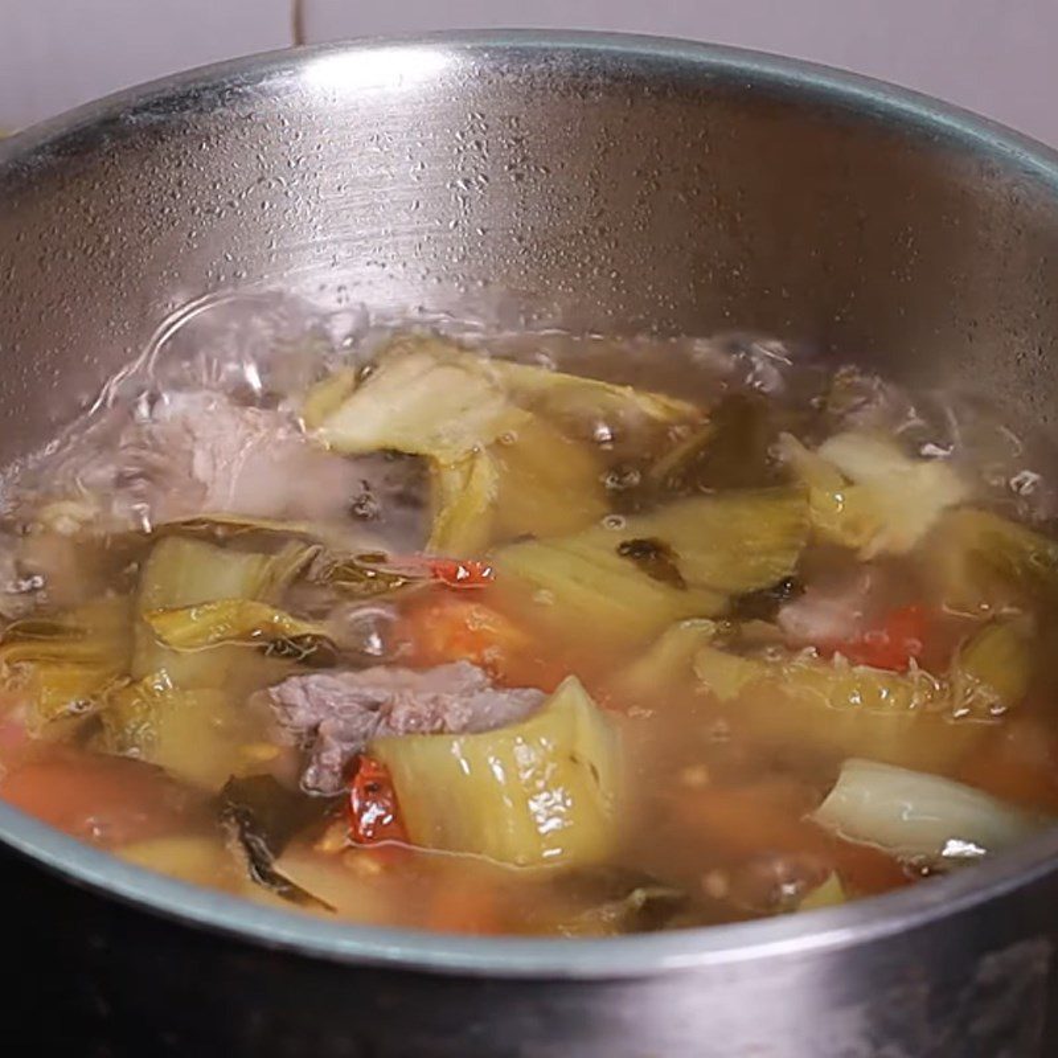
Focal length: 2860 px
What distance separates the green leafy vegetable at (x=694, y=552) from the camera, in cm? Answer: 58.6cm
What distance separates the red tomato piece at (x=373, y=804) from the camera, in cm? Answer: 51.6cm
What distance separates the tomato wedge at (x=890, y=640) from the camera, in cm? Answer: 56.7cm
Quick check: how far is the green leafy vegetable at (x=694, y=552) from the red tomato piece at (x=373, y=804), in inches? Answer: 4.1in
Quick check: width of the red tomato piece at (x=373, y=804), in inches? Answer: 0.4in
